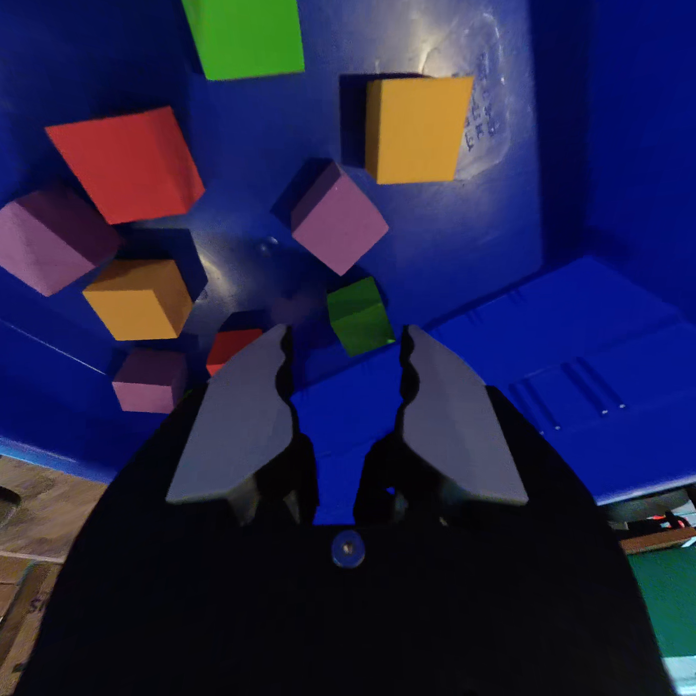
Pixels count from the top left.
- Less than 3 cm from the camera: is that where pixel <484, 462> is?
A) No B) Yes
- A
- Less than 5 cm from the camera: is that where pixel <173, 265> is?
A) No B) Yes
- A
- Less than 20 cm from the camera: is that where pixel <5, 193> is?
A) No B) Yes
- B
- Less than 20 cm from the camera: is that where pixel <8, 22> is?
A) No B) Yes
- B
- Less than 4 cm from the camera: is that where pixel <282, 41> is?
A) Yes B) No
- B
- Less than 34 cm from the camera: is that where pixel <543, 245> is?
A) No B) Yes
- B
